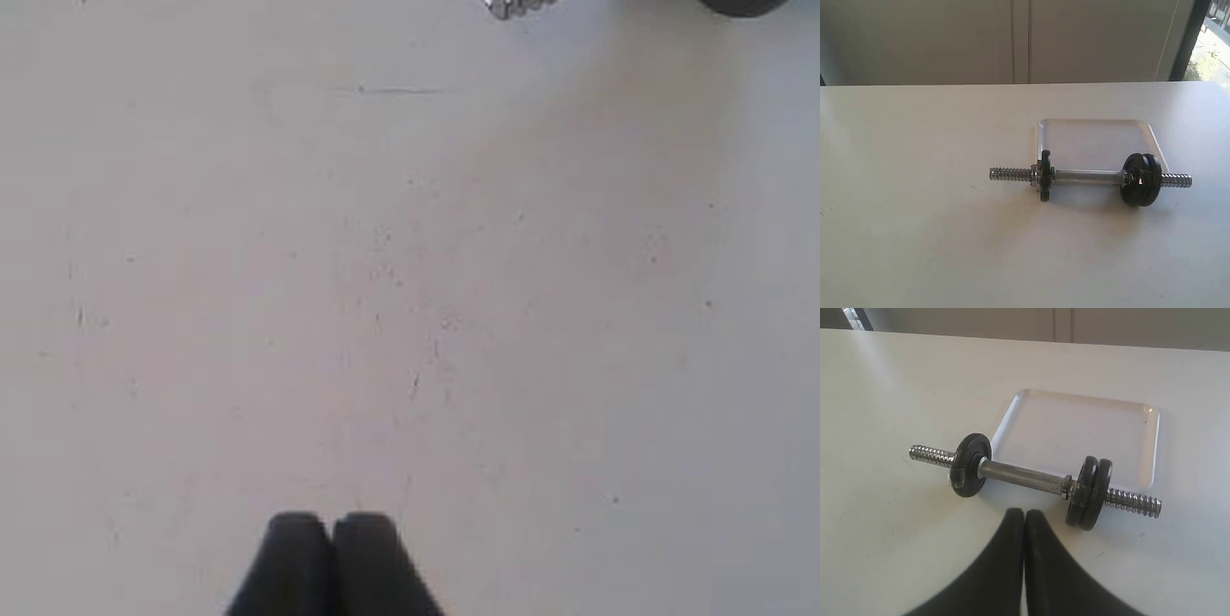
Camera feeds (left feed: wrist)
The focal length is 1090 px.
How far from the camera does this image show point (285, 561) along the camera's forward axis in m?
0.103

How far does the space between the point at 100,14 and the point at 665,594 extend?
312 mm

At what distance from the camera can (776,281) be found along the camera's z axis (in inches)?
16.09

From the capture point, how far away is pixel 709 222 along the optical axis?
0.418m

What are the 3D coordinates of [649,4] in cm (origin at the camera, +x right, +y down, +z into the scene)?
(9.8, -12.4, 46.2)

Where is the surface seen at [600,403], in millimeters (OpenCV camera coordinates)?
(65, 33, 386)

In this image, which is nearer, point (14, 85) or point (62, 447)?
point (62, 447)

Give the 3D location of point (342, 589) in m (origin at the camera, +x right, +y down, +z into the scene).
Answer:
(-0.006, 0.025, 0.097)

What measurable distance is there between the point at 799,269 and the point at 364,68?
18.1 centimetres

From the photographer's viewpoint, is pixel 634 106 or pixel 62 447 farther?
pixel 634 106

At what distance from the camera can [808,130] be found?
0.438 m

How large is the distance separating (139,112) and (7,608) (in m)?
0.195

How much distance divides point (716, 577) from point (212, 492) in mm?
164

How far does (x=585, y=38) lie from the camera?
1.486 ft

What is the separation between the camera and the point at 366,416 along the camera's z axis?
377 millimetres

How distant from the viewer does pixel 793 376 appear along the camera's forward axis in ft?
1.291

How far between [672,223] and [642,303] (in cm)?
3.5

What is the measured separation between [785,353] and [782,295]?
23mm

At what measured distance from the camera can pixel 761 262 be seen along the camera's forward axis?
412 mm

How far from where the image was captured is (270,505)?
14.20 inches
